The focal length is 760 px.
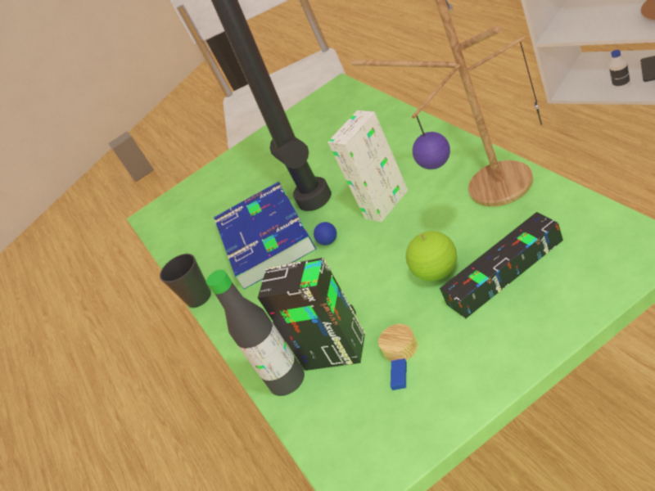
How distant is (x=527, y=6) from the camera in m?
2.51

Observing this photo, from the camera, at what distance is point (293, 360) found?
1.14 metres

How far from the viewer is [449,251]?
1.16m

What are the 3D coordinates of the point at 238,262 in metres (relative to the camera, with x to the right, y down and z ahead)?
(-0.162, 0.031, 1.390)

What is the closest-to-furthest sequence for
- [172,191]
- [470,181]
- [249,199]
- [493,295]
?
[493,295] → [470,181] → [249,199] → [172,191]

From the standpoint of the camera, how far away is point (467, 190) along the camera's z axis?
1.34m

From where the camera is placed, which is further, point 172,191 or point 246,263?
point 172,191

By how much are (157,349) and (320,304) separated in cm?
166.5

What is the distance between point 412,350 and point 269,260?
1.211 ft

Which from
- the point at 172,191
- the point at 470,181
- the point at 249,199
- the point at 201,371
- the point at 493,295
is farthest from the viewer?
the point at 201,371

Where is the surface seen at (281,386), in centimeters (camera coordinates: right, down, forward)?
(-6.9, 21.0, 113.7)

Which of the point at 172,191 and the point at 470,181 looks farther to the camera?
the point at 172,191

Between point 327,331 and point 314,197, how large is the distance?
0.42 metres

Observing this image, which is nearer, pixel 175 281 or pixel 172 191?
pixel 175 281

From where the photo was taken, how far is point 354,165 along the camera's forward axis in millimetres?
1289

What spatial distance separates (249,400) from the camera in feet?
7.39

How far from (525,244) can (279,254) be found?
447mm

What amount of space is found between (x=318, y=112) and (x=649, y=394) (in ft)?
3.29

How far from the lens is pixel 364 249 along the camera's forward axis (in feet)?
4.36

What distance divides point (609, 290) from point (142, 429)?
1.68m

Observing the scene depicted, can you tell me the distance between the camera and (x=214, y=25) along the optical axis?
8.492ft

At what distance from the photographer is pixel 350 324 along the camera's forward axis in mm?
1126

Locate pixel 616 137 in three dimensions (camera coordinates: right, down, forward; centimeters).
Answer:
(93.2, -35.0, 246.4)
